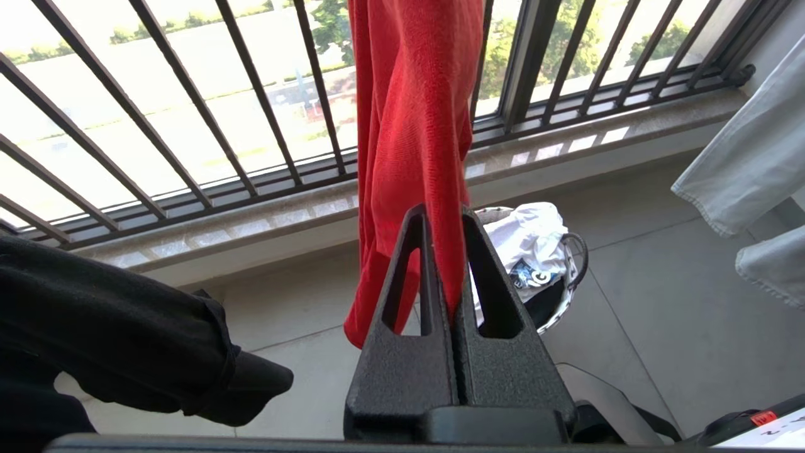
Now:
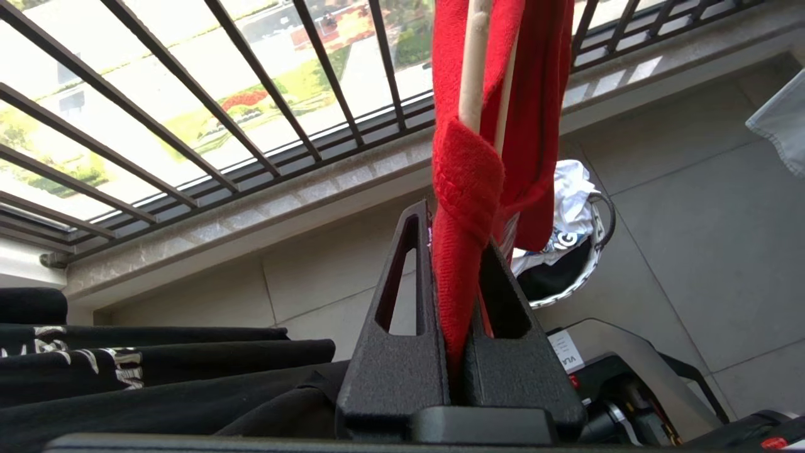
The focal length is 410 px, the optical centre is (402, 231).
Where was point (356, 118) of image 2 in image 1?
[342, 150]
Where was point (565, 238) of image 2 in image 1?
[538, 276]
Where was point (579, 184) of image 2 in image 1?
[553, 225]
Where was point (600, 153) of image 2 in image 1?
[575, 211]
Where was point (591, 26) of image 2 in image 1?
[562, 94]
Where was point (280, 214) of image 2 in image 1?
[249, 235]
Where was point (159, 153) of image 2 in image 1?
[136, 154]
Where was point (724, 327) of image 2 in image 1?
[695, 390]
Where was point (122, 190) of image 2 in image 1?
[88, 190]
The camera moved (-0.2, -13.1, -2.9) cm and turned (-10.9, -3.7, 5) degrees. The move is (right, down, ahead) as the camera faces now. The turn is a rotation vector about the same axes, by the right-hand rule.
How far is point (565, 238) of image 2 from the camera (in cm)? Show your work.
In image 1: (538, 276)
Lens distortion: small
With the camera's turn undone = (538, 276) rotated by (10.9, 3.7, -5) degrees = (568, 184)
Disparity in y = 184 - 238 = -54 px
Pixels from centre = 184 - 231 = -47 px
Depth = (focal length × move down - pixels from centre × move ahead) / disparity = (410 × (-13.1) - (-47) × (-2.9)) / (-54) = (-5371 - 136.3) / (-54) = -5507.3 / (-54) = 102.0 cm
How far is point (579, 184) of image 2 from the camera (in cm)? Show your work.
In image 1: (553, 225)
Lens distortion: small
With the camera's turn undone = (553, 225) rotated by (10.9, 3.7, -5) degrees = (583, 129)
Disparity in y = 129 - 184 = -55 px
Pixels from centre = 129 - 231 = -102 px
Depth = (focal length × move down - pixels from centre × move ahead) / disparity = (410 × (-13.1) - (-102) × (-2.9)) / (-55) = (-5371 - 295.8) / (-55) = -5666.8 / (-55) = 103.0 cm
